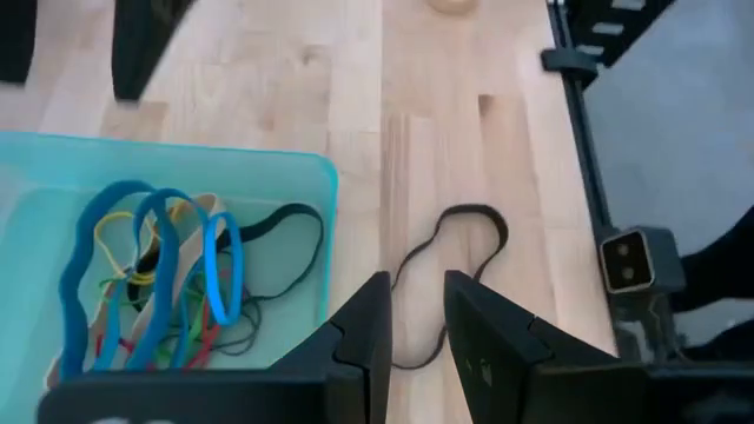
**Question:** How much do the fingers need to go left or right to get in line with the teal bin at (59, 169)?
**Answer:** Probably 9.5 inches to the left.

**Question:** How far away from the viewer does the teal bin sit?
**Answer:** Close to 10.7 inches.

